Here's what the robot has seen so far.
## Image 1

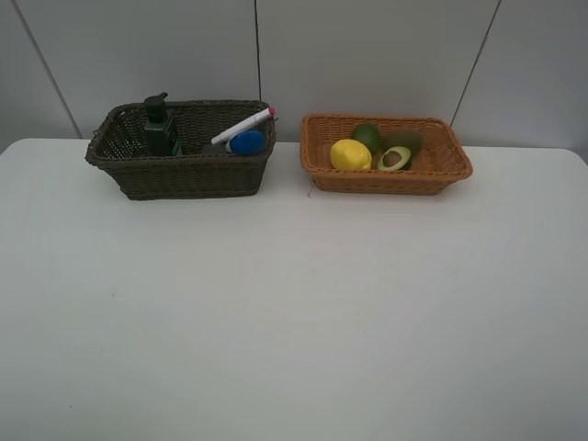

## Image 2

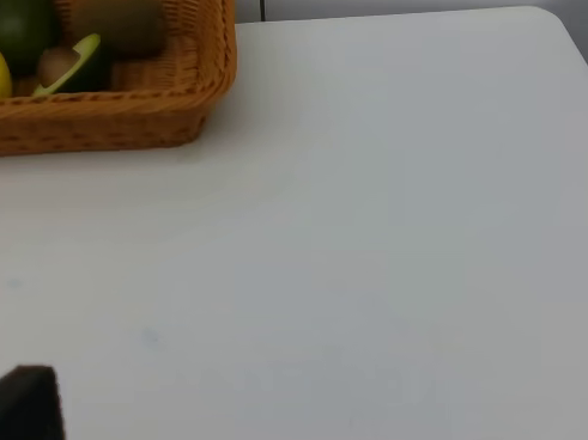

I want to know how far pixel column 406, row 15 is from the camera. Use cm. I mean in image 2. 71.0 cm.
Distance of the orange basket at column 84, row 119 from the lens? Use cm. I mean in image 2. 52.0 cm.
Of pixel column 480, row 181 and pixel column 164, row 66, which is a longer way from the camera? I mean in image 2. Pixel column 164, row 66.
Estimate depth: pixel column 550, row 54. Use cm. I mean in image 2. 65.9 cm.
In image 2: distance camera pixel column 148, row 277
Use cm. 48.5 cm.
